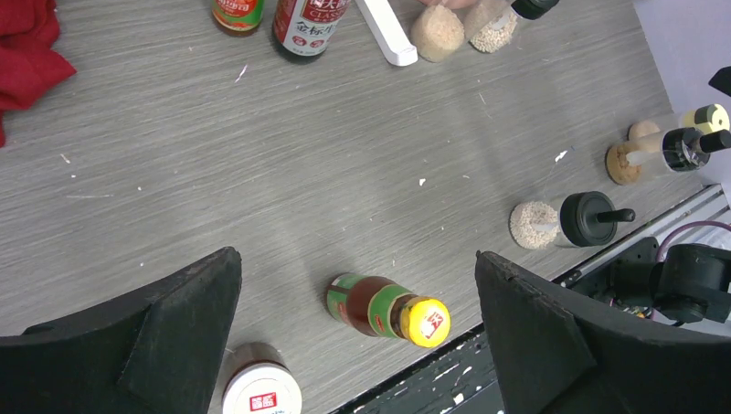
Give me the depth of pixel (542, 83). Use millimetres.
575 millimetres.

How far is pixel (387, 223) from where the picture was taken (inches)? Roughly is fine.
18 inches.

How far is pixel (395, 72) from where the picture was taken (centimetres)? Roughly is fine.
49 centimetres.

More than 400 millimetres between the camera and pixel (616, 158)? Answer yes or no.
Yes.

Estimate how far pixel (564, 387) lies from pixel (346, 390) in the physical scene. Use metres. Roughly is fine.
0.38 metres.

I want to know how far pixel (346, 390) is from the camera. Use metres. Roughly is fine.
0.43 metres.

